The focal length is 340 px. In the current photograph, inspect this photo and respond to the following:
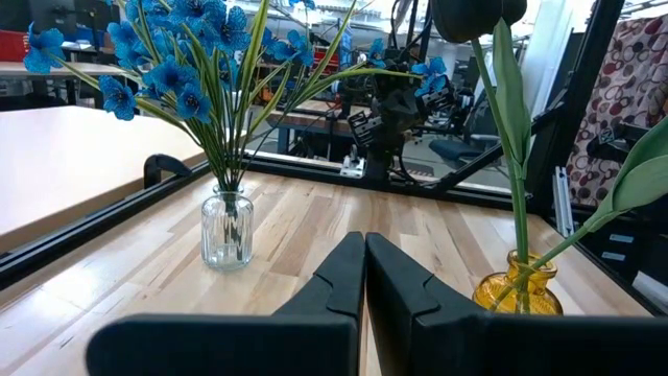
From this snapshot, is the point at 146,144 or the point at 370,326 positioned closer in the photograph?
the point at 370,326

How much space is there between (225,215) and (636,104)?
127.78 inches

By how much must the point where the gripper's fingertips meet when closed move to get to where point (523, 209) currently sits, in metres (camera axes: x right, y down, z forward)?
(0.135, -0.005, 0.150)

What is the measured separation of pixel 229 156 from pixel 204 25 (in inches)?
6.29

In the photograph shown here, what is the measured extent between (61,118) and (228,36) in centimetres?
116.1

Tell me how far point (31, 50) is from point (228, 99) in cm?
14.6

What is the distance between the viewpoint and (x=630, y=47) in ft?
8.881

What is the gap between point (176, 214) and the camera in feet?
1.760

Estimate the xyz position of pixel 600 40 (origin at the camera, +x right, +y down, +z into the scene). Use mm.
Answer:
(481, -273, 607)

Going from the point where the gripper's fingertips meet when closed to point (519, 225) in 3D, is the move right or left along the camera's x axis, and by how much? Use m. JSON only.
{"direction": "right", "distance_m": 0.131}

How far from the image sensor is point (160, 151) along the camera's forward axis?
860 mm

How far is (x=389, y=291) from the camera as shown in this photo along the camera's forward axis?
0.243 ft

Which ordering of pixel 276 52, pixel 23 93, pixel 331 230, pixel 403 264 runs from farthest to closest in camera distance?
pixel 23 93, pixel 331 230, pixel 276 52, pixel 403 264

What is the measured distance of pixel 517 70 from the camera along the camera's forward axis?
0.746 ft

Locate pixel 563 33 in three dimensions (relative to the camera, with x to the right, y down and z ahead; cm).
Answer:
(241.7, -166.9, 355.9)

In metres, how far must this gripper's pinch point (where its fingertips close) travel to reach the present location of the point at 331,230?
0.445

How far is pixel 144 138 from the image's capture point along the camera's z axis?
0.958 meters

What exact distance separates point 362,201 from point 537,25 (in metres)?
4.699

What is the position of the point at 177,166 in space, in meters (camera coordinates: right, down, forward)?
(-0.303, -0.046, 0.645)

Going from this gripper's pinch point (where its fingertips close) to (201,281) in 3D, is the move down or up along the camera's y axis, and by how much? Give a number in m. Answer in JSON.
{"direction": "down", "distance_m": 0.085}

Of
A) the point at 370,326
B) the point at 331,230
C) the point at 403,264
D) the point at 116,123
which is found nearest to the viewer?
the point at 403,264

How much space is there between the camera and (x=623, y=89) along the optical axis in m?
2.703

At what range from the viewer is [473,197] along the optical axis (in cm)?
74.3

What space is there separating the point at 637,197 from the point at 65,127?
48.91 inches

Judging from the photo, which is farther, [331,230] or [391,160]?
[391,160]

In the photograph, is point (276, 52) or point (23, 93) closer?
point (276, 52)

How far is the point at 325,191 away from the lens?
28.30 inches
